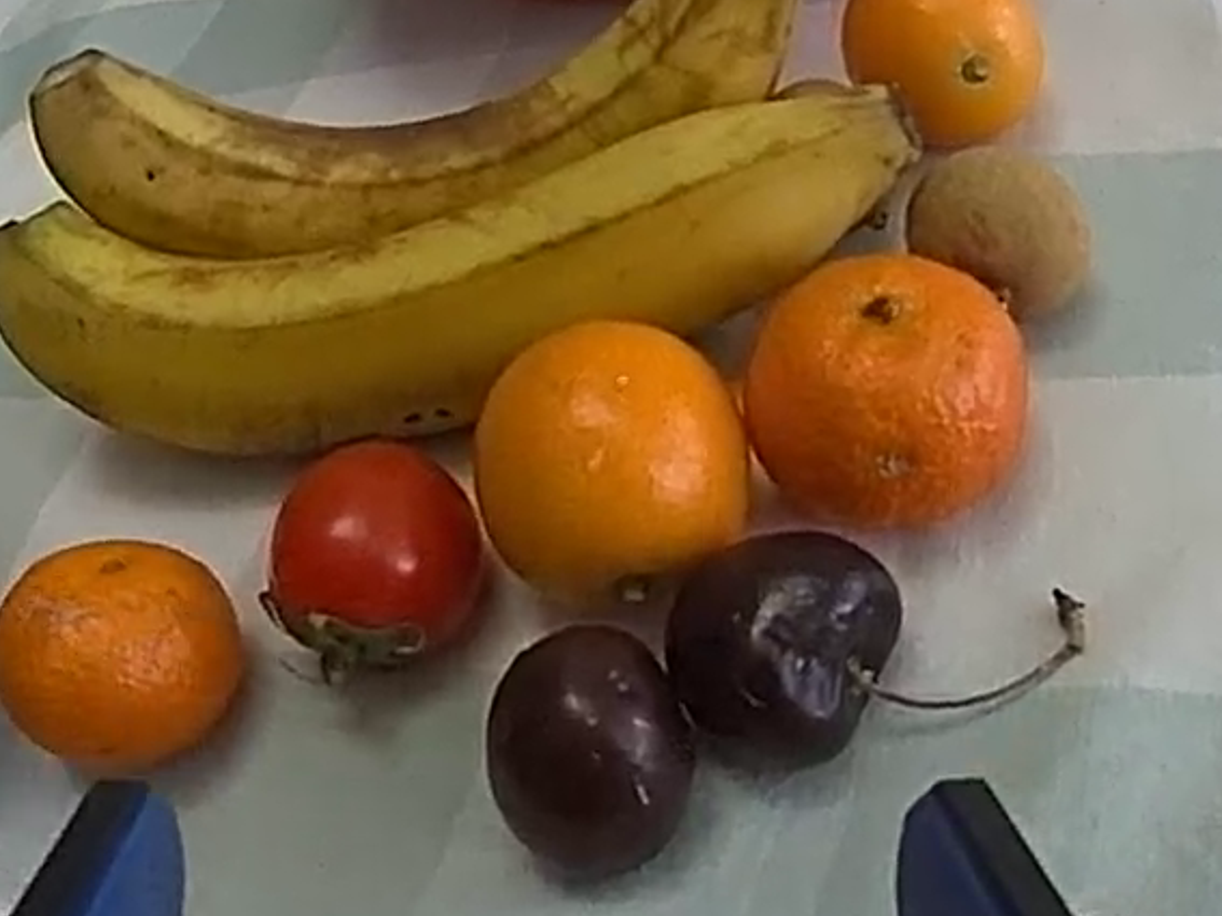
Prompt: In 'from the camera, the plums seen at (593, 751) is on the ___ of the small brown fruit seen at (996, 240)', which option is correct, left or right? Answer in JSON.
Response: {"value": "left"}

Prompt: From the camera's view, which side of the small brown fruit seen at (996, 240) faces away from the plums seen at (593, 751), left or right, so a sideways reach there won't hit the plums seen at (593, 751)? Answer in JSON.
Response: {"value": "right"}

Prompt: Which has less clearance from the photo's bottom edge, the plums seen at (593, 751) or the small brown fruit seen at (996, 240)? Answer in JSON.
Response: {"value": "the plums"}

